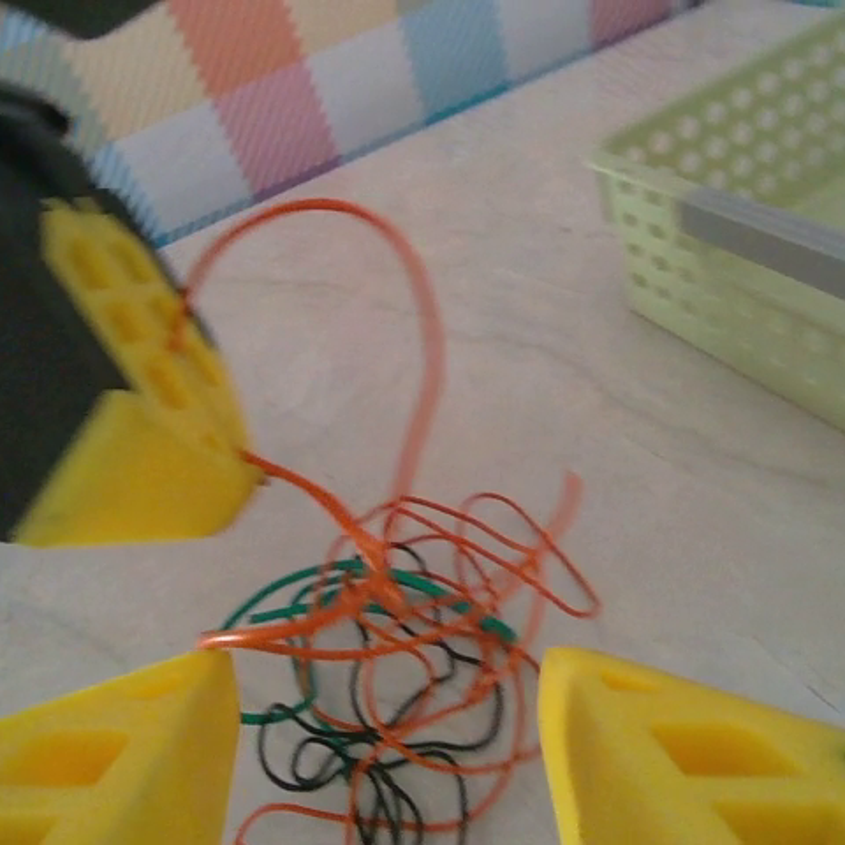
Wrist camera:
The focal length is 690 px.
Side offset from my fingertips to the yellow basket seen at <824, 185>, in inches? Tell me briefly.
Looks like 8.8 inches to the right.

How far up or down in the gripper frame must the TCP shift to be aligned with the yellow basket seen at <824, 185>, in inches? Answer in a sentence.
Jog 1.1 inches up.

